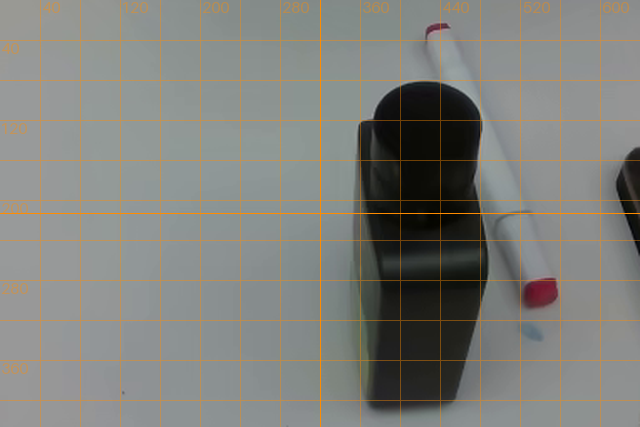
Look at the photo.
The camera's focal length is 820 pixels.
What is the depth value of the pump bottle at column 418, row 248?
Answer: about 262 mm
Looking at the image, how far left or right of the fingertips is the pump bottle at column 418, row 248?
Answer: right: 42 mm
